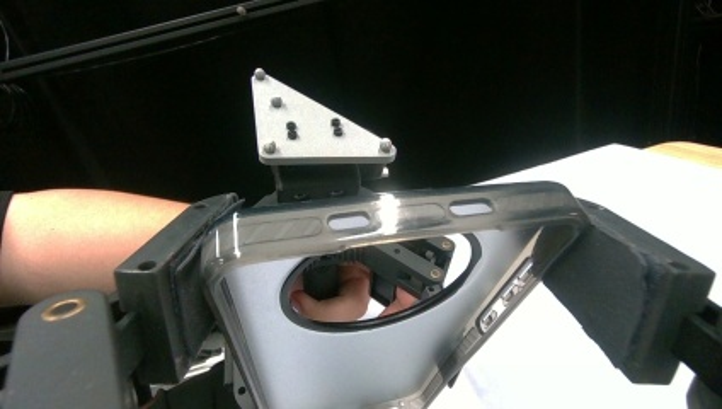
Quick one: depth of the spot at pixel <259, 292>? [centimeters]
7.9 centimeters
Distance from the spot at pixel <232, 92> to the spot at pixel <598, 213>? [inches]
40.7 inches
